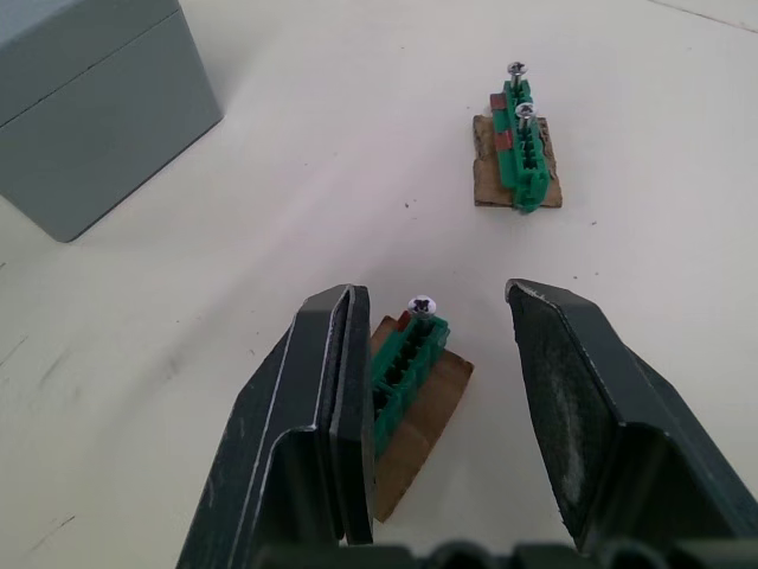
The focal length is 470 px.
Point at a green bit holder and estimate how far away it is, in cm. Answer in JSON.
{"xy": [525, 174], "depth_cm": 12.6}
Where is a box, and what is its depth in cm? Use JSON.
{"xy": [107, 95], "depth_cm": 13.0}
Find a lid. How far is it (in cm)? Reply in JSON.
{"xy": [53, 40], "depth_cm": 11.3}
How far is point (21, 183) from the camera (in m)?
0.12
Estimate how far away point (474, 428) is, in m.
0.10
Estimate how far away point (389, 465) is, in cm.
9.3
